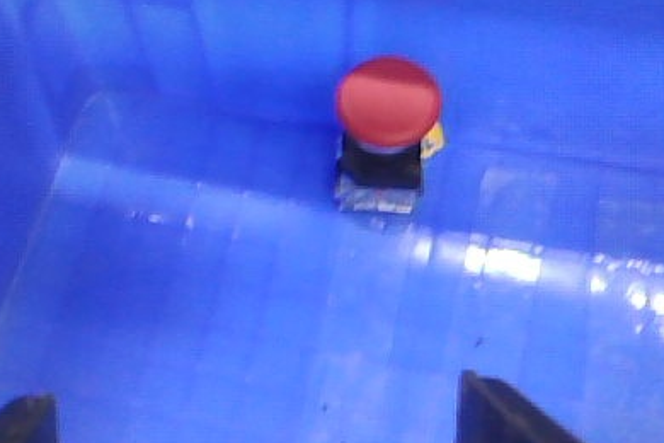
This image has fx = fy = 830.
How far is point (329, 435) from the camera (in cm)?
32.9
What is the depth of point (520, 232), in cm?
35.4
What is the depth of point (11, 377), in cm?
34.8
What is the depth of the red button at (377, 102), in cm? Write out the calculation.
Real size ~ 3.6 cm
Opposite edges: (337, 102), (440, 102)
Size in the image = 440 - 337 = 103 px
Depth = focal length * real size / size in the image = 830 * 3.6 / 103 = 29.0 cm
